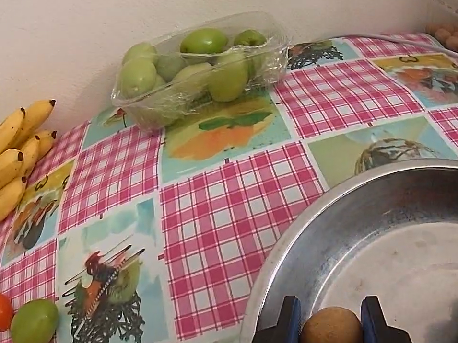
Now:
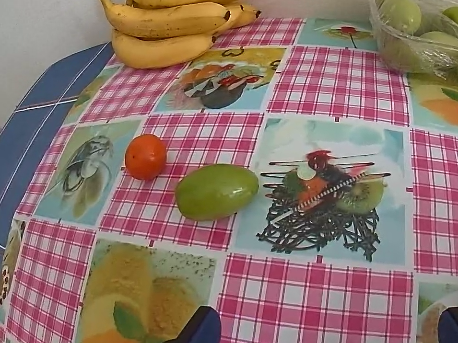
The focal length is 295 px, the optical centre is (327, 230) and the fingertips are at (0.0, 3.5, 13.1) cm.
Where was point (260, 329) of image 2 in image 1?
out of view
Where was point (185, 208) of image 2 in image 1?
out of view
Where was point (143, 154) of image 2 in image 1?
out of view
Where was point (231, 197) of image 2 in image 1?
[39, 327]
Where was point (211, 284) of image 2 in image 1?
out of view
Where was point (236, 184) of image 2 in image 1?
[41, 315]
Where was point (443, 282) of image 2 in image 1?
[210, 341]
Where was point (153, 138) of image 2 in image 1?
out of view
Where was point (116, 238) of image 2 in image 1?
out of view
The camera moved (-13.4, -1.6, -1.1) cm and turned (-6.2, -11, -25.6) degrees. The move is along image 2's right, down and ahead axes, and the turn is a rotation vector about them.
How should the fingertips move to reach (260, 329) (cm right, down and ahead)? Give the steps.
Same point in image 1: out of view, so can't triangulate
Estimated depth ≈ 17.0 cm
Right of the camera ≈ -4.1 cm
Down from the camera ≈ 6.1 cm
Offset = (right, down, depth) - fingertips = (-4.1, 6.1, 17.0) - (0.0, 3.5, 13.1) = (-4.1, 2.6, 3.9) cm
Is that point where the fingertips would close? no
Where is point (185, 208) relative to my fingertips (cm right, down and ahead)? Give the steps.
Same point in image 1: out of view, so can't triangulate
Estimated depth ≈ 17.4 cm
Right of the camera ≈ -9.2 cm
Down from the camera ≈ -1.4 cm
Offset = (right, down, depth) - fingertips = (-9.2, -1.4, 17.4) - (0.0, 3.5, 13.1) = (-9.2, -4.9, 4.3) cm
Is that point where the fingertips would close? no
